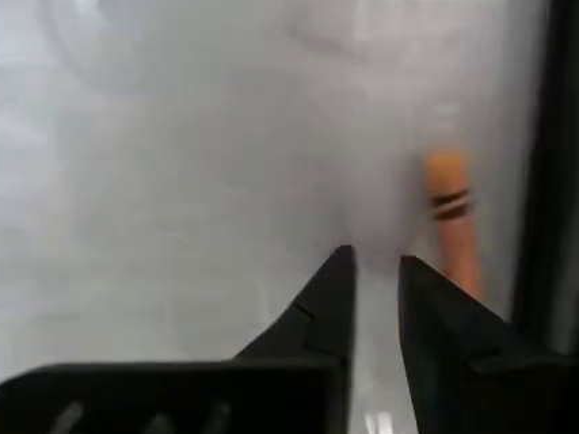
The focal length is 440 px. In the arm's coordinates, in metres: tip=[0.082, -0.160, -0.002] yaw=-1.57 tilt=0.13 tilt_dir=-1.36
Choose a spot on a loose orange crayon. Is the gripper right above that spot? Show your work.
Loose orange crayon: pixel (452, 219)
Spot straight below the gripper: (372, 264)
Gap right in the image ≈ 0.018 m
Gap up in the image ≈ 0.013 m
Image right, in the arm's axes = (cos(yaw), sin(yaw)) = (cos(-1.57), sin(-1.57)) = (0.001, -1.000)
Image up, in the arm's axes = (-sin(yaw), cos(yaw)) = (1.000, 0.001)
Move = gap right × image right + gap up × image up = 0.018 × (0.001, -1.000) + 0.013 × (1.000, 0.001) = (0.013, -0.018) m
Goal = tip + move = (0.082, -0.160) + (0.013, -0.018) = (0.095, -0.178) m
Distance to move = √(0.013² + (-0.018)²) = 0.022 m
Lined up (within 0.02 m)? 0.022 ≥ 0.02, so no
